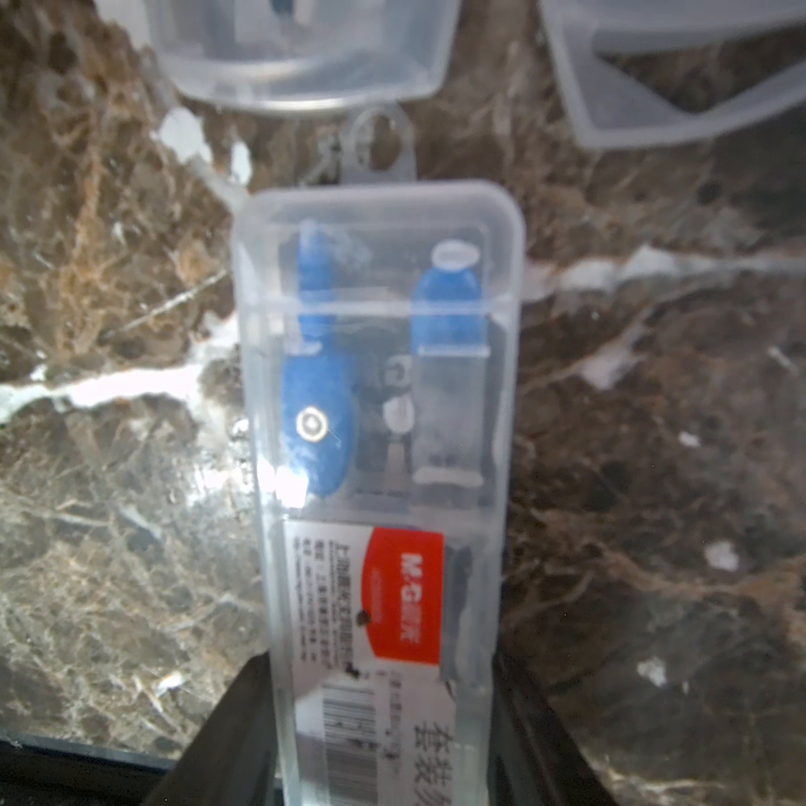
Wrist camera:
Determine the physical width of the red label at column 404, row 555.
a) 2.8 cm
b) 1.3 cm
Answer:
b) 1.3 cm
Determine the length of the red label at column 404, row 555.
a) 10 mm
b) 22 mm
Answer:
b) 22 mm
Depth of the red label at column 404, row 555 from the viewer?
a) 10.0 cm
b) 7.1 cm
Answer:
b) 7.1 cm
